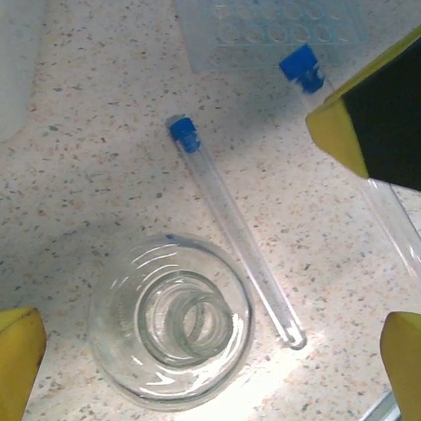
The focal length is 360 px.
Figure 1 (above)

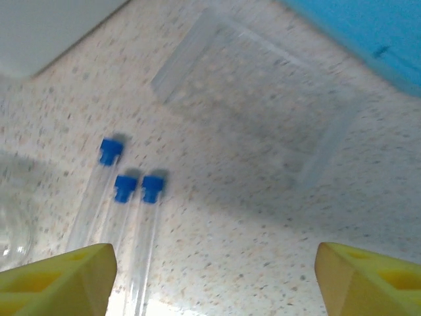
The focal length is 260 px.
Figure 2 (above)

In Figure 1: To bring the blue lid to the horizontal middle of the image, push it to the left.
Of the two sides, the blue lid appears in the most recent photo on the left.
